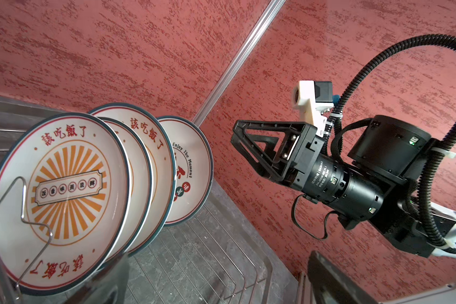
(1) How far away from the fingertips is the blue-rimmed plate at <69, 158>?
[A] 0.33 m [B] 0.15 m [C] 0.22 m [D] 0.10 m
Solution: C
